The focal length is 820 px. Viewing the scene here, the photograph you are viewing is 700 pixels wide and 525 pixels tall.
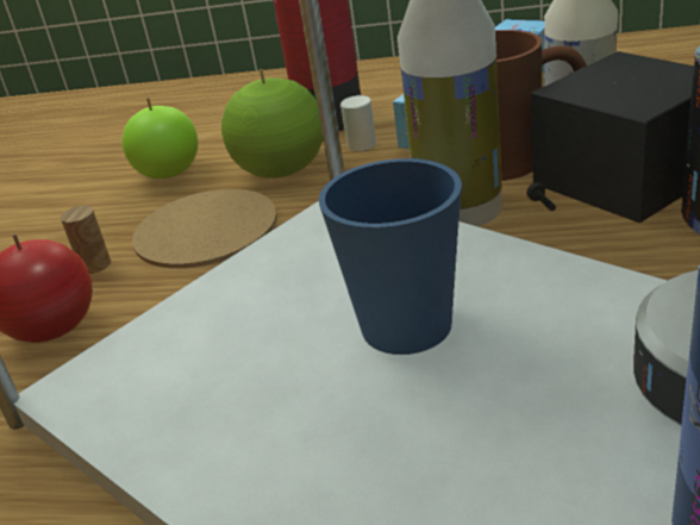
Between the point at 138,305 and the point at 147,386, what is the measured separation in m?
0.11

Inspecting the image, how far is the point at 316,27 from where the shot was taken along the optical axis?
509 mm

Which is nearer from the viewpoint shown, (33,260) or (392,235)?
(392,235)

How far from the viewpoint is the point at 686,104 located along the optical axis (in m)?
0.49

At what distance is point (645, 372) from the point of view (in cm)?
34.8

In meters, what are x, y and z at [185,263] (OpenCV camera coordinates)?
(-0.109, 0.001, 0.539)

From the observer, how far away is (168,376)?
41.9 centimetres

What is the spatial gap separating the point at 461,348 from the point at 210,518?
0.485 feet

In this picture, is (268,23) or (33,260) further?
(268,23)

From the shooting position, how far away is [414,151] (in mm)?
521

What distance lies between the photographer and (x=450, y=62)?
0.47 meters

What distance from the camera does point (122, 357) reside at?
0.44m

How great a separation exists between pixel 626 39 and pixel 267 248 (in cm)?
45.7

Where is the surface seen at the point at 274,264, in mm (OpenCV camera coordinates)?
(-46, 1, 498)

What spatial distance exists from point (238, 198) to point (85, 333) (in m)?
0.17

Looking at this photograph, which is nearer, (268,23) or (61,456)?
(61,456)

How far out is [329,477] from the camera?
346 millimetres
